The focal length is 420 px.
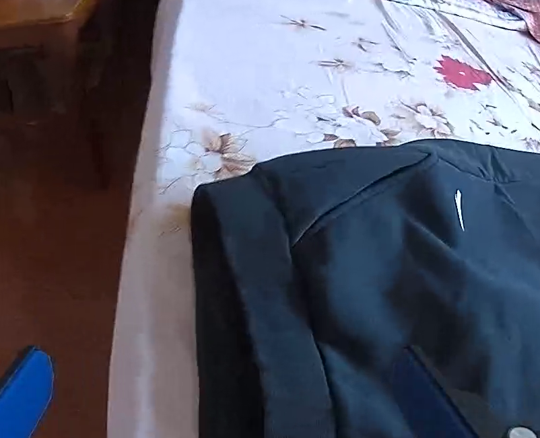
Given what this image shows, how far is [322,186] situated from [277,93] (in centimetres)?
18.9

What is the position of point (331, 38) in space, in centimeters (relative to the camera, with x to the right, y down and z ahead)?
(8.6, -23.8, 50.9)

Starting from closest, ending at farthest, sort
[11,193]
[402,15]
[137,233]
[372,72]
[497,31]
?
[137,233] < [372,72] < [402,15] < [497,31] < [11,193]

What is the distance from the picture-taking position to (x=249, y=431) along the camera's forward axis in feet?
0.552

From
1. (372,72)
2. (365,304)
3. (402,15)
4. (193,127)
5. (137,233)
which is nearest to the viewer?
(365,304)

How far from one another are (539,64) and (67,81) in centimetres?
92.6

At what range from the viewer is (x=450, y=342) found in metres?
0.197

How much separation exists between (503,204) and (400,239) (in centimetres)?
14.3

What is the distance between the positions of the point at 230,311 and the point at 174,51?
13.10 inches

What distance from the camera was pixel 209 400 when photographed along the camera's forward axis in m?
0.184

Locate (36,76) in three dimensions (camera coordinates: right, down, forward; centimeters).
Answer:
(-60.8, -39.0, 92.7)

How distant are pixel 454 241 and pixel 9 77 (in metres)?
1.129

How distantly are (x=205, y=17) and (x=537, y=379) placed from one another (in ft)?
1.735

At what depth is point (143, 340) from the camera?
0.695ft

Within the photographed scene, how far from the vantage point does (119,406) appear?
18.9cm

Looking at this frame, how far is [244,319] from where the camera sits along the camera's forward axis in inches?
7.72

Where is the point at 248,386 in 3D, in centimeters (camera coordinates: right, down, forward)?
(-0.9, 7.7, 18.0)

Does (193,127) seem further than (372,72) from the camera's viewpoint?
No

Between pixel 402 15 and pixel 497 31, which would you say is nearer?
pixel 402 15

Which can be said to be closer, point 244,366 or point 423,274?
point 244,366

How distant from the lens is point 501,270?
9.75 inches

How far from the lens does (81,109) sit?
2.404 feet

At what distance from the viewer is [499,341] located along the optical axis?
197mm
